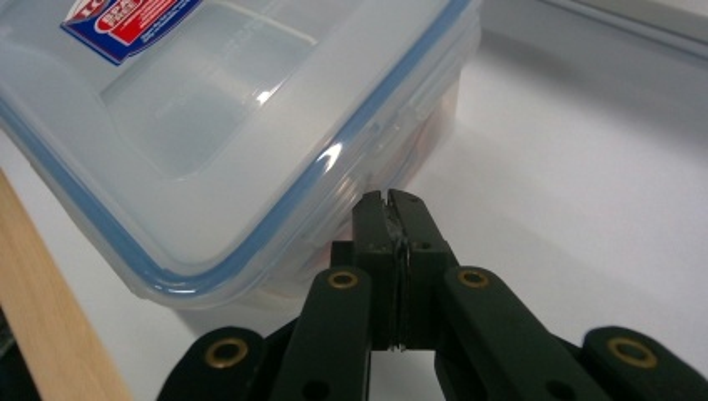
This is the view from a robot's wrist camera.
Q1. what is distance of pixel (486, 142) to the camera
A1. Depth: 15.1 centimetres.

Q2. Check the photo: how much farther is pixel (501, 54) than pixel (700, 224)?
A2. Around 4.5 centimetres, I think.

Q3. Find the depth of pixel (461, 164).
A3. The depth is 14.9 centimetres.

Q4. From this vantage point, how far off is pixel (645, 182)?
A4. Roughly 13.1 centimetres.

Q5. What's the depth of pixel (600, 127) in this frame?
A5. The depth is 14.3 centimetres.

Q6. i need the depth for pixel (177, 326)
A6. It's roughly 14.7 centimetres from the lens.

